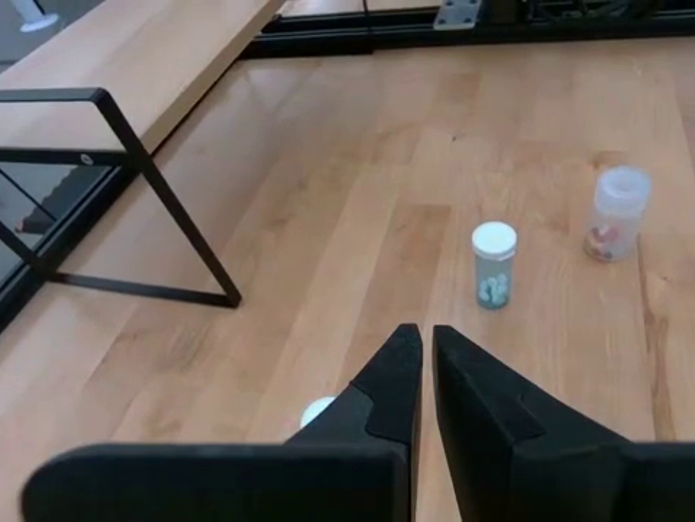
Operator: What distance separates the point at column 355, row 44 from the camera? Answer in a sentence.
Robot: From the viewpoint of this photo, the point at column 355, row 44 is 60.5 centimeters away.
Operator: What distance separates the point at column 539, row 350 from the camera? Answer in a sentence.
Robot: From the viewpoint of this photo, the point at column 539, row 350 is 28.8 centimeters away.
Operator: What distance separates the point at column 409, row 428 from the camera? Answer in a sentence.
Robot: From the viewpoint of this photo, the point at column 409, row 428 is 6.1 centimeters away.
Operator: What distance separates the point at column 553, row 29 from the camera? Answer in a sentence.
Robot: From the viewpoint of this photo, the point at column 553, row 29 is 52.0 centimeters away.
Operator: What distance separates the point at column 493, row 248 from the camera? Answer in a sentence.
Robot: From the viewpoint of this photo, the point at column 493, row 248 is 27.3 centimeters away.
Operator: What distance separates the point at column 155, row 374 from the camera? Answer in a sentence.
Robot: From the viewpoint of this photo, the point at column 155, row 374 is 34.4 centimeters away.
